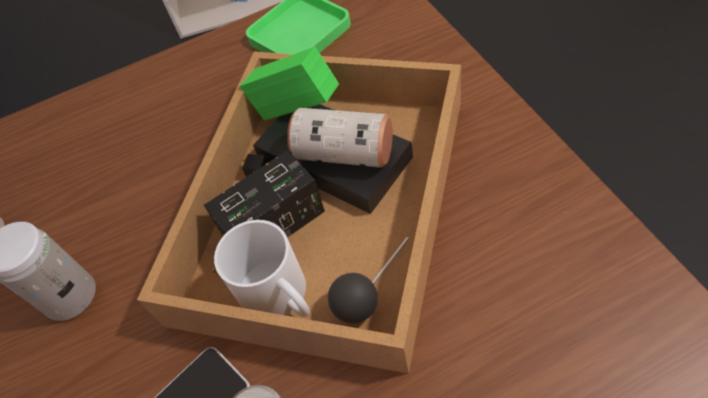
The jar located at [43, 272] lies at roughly 66.8cm from the camera.
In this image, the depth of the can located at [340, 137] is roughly 72.7cm.
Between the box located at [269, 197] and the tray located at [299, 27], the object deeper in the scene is the tray.
